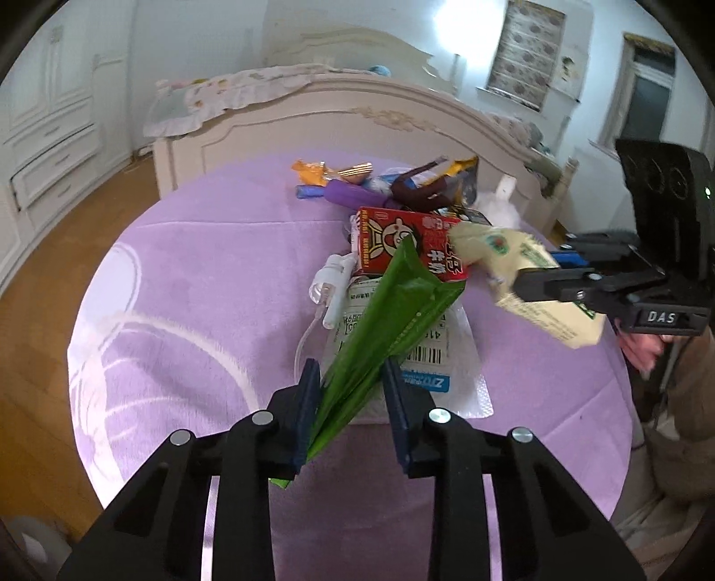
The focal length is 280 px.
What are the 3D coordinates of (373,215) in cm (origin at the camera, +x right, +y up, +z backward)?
(1.5, 5.8, -18.4)

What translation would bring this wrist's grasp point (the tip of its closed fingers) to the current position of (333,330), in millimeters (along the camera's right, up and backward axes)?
(-10, 16, -29)

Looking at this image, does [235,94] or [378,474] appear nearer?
[378,474]

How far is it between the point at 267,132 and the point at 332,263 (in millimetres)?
958

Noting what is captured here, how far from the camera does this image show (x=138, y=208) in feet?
3.809

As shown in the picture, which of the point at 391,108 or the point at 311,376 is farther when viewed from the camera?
the point at 391,108

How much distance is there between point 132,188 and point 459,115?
195.9 cm

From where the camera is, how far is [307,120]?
0.854 m

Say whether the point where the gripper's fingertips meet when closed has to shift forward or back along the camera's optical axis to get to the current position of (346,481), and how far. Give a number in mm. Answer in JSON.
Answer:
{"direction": "back", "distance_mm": 22}

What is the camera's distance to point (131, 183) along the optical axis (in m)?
1.362

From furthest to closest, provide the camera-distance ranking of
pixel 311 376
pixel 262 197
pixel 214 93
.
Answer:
pixel 214 93 > pixel 262 197 > pixel 311 376

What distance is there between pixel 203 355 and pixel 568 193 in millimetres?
2884

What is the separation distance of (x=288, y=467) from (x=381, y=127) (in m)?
1.089

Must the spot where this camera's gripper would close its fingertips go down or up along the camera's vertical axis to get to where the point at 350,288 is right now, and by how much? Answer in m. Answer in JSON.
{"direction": "up", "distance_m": 0.041}

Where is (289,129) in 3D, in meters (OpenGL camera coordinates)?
(-0.228, 0.633, -0.873)

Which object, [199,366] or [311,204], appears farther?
[311,204]

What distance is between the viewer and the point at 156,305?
151mm

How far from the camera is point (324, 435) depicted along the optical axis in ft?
0.355

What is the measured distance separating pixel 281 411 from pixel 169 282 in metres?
0.144

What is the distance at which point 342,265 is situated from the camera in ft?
0.596

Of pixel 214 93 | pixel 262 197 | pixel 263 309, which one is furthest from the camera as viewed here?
pixel 214 93

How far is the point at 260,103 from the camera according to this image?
0.767 metres

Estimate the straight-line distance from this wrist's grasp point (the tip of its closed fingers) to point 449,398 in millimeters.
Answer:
57

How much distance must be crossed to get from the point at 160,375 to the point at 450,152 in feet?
3.851

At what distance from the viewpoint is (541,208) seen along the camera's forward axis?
1128 millimetres

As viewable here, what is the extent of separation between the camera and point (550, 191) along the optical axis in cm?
108.2

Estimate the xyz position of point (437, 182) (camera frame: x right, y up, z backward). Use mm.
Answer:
(72, 97, -207)
